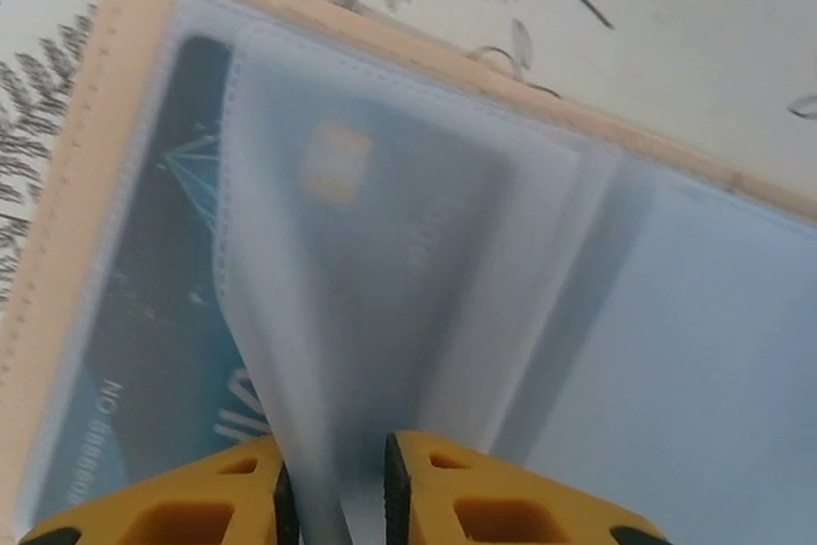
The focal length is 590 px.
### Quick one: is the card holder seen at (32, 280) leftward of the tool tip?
yes

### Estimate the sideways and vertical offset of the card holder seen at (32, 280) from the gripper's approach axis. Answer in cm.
Move the gripper 5.4 cm left and 2.2 cm up.

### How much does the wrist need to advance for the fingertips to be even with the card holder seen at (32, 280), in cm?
Something like 1.9 cm.

